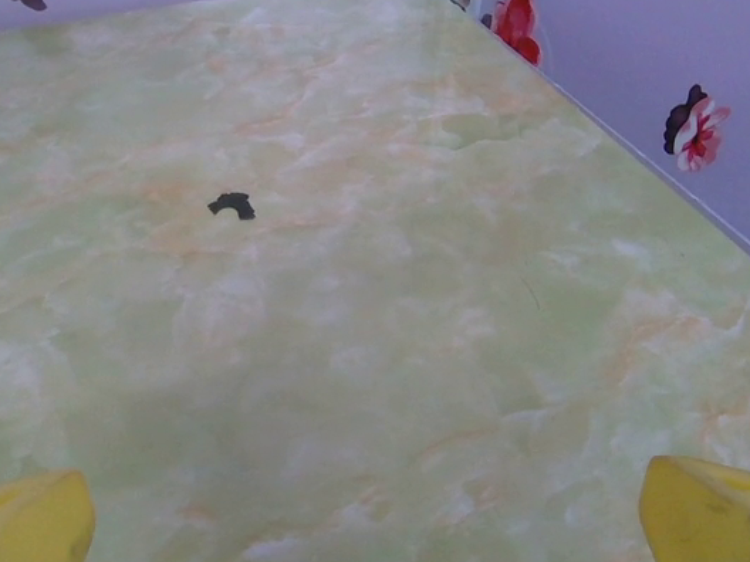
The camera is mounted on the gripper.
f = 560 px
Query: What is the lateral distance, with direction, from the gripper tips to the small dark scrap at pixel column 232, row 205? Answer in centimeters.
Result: 5.5 left
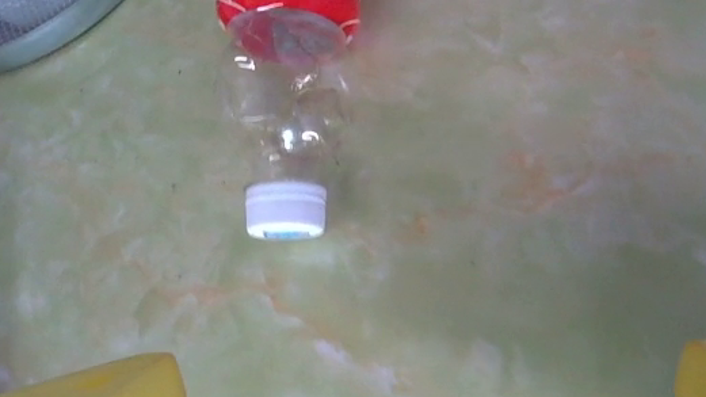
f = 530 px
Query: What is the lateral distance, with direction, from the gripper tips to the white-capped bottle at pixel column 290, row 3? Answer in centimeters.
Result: 5.2 left
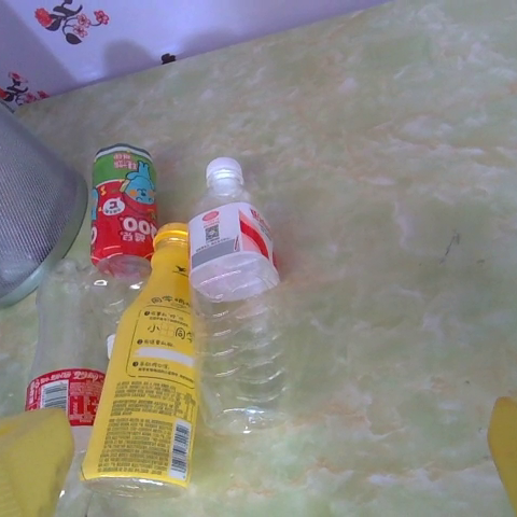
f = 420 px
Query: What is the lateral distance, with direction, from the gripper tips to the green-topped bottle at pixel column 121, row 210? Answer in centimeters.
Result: 13.7 left
